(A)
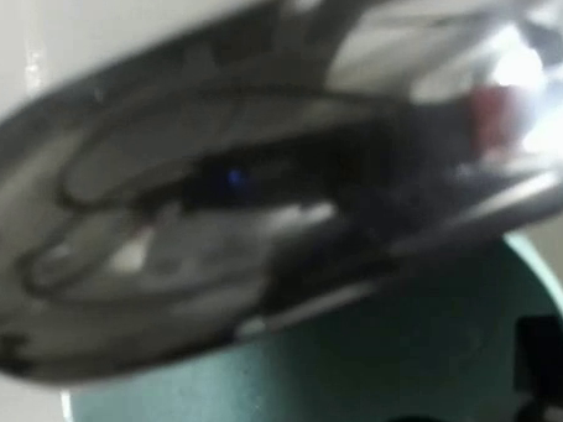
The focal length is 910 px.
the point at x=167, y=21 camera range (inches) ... 17.5
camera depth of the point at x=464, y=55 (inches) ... 4.1
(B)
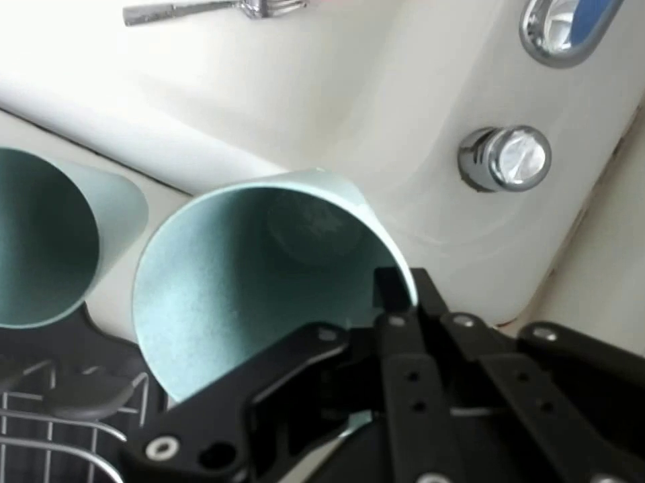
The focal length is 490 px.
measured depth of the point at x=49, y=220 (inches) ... 12.3
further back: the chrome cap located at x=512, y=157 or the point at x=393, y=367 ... chrome cap located at x=512, y=157
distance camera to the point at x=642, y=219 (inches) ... 12.7
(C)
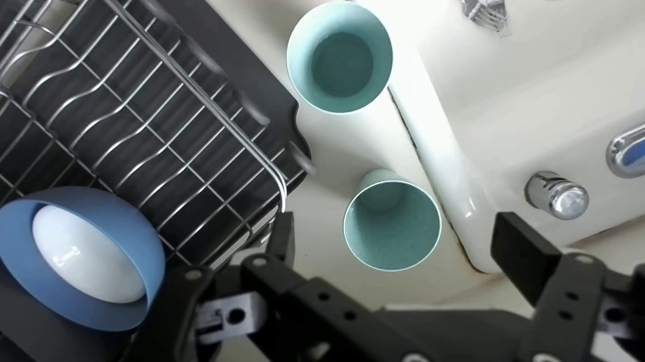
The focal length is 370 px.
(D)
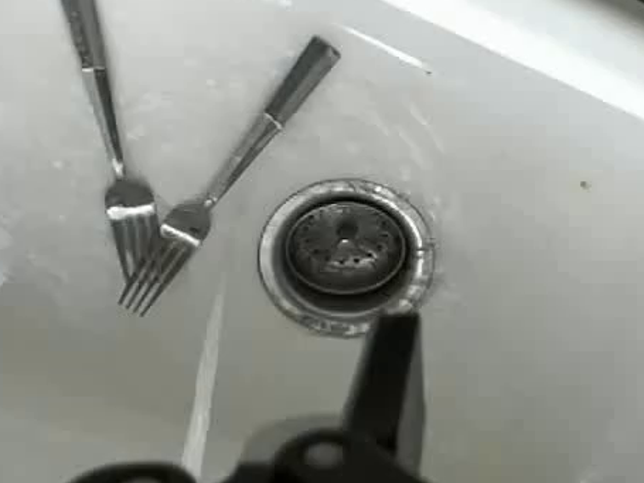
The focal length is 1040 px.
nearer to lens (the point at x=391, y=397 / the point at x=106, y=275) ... point at x=391, y=397
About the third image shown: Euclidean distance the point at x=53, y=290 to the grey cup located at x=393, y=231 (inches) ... 14.7
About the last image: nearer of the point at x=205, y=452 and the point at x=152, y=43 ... point at x=152, y=43
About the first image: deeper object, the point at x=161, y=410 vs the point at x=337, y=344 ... point at x=337, y=344
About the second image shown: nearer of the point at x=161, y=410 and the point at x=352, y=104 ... point at x=161, y=410
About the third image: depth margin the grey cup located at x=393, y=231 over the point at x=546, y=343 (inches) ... 13.3
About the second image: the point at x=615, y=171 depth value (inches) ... 14.0
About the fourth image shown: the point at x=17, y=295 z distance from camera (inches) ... 27.1
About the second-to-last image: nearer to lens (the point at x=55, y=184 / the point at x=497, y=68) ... point at x=55, y=184
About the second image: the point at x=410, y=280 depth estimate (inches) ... 5.5
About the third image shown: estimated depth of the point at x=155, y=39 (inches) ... 15.2
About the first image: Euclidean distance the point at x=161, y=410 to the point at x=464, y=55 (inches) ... 4.0
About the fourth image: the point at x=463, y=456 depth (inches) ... 29.4
